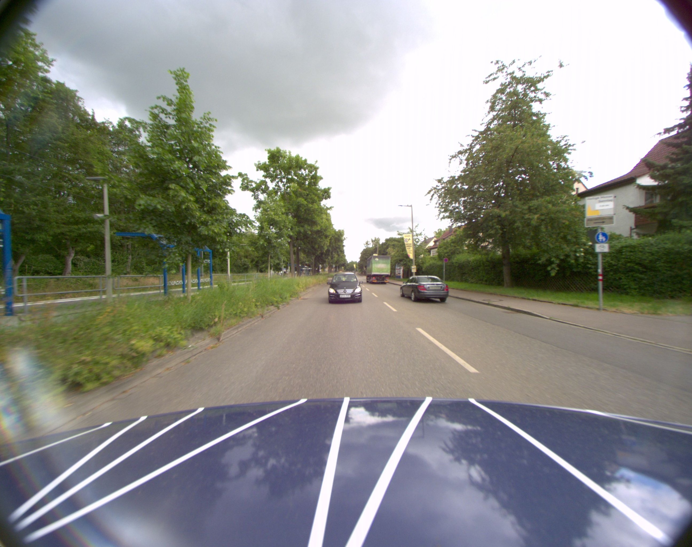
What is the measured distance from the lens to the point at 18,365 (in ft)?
10.6

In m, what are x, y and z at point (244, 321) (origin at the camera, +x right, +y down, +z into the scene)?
(-3.38, 1.48, 8.01)

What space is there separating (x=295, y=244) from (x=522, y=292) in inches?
845

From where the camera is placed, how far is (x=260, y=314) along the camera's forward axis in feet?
28.5

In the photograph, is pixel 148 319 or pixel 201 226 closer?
pixel 148 319

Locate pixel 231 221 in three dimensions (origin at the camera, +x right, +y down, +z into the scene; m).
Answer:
(-3.69, -1.73, 7.74)

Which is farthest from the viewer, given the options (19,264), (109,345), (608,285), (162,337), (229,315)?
(19,264)

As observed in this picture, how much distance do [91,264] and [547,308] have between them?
3091 centimetres

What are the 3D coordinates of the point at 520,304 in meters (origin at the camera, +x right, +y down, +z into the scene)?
(8.23, 1.35, 11.55)

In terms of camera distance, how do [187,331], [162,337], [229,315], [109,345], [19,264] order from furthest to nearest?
[19,264] → [229,315] → [187,331] → [162,337] → [109,345]

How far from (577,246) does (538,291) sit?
11.6 feet

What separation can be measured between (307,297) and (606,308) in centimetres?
1487

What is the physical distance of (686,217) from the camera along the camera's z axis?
10349 mm

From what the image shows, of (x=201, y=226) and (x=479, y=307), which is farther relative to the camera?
(x=479, y=307)

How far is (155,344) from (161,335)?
49 cm

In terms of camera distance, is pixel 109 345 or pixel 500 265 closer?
pixel 109 345

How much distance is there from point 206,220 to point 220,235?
22.6 inches

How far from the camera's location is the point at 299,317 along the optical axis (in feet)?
30.9

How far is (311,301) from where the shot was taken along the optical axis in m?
14.6

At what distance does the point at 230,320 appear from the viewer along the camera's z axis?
6.64 metres

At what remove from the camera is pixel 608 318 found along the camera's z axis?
817 cm

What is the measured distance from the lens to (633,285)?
35.2ft

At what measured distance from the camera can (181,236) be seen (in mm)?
8432
